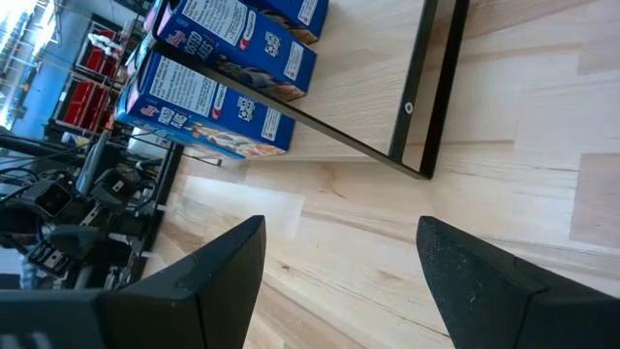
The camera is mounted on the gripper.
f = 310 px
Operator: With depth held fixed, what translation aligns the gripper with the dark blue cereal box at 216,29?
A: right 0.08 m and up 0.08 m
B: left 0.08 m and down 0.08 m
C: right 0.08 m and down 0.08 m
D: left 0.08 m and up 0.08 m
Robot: D: left 0.08 m and up 0.08 m
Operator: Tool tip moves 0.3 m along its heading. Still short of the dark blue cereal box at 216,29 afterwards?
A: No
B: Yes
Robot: A: No
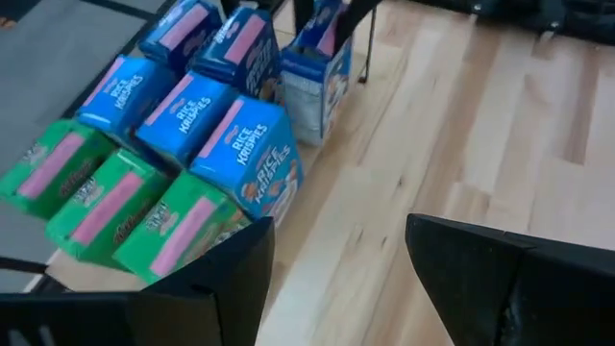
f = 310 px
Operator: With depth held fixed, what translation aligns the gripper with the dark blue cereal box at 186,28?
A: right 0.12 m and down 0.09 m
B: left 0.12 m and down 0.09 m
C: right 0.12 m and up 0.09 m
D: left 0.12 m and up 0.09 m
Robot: D: left 0.12 m and up 0.09 m
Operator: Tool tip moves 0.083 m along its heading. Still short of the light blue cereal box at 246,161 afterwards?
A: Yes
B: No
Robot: A: Yes
